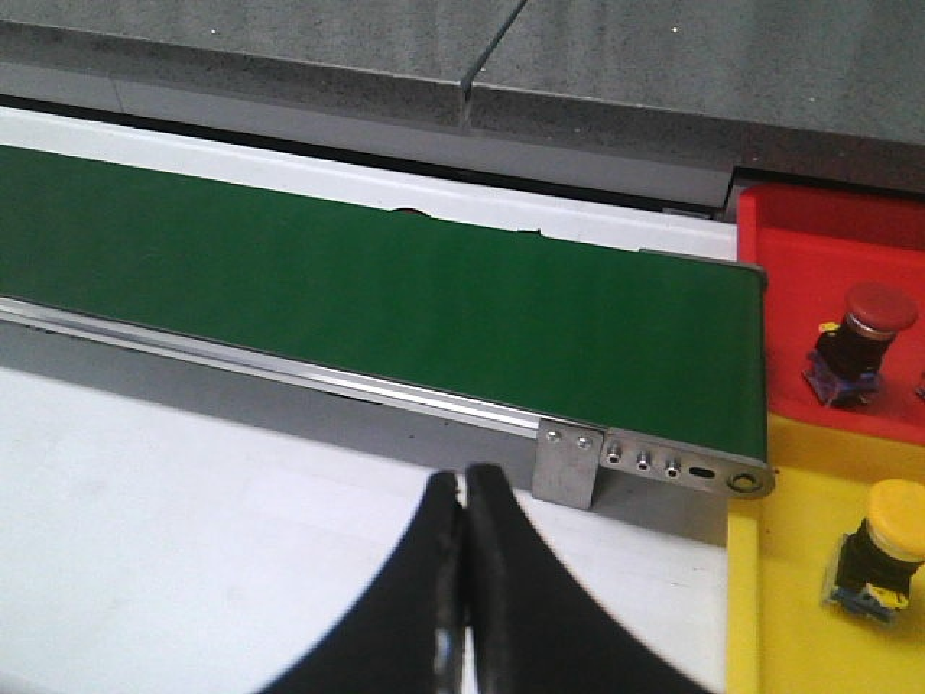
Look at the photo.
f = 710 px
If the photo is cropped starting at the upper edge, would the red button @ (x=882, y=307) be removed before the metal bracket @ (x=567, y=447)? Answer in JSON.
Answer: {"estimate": "yes"}
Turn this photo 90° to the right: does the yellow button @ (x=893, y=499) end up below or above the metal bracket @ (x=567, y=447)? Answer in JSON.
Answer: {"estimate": "below"}
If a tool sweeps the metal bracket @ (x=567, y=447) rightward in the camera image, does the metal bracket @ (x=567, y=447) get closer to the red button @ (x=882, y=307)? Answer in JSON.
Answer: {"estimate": "yes"}
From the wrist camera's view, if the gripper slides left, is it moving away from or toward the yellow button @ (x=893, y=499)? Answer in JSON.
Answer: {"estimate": "away from"}
